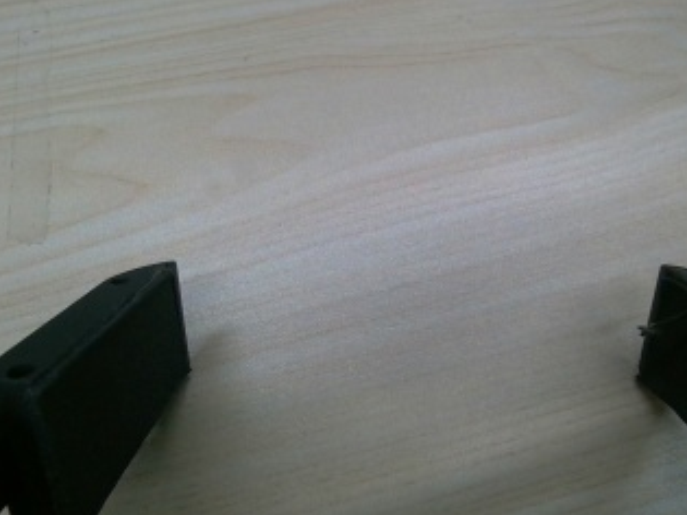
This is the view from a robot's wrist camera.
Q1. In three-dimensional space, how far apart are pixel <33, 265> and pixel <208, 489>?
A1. Approx. 0.068 m.

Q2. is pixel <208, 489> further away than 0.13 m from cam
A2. No.

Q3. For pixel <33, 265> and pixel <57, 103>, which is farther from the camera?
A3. Pixel <57, 103>.

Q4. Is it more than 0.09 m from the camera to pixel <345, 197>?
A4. Yes.

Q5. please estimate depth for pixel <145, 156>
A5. Approx. 0.127 m.

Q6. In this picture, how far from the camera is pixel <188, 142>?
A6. Approx. 0.128 m.

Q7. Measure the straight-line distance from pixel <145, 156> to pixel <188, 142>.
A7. Approx. 0.012 m.

